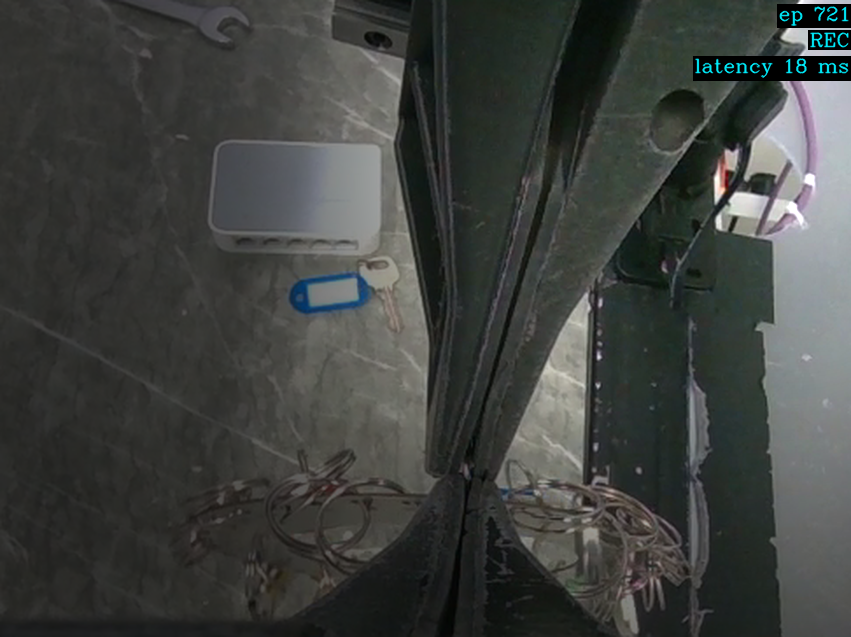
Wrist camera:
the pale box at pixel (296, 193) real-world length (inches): 4.2
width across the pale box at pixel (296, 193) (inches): 2.9
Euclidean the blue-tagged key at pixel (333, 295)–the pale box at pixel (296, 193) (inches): 2.7
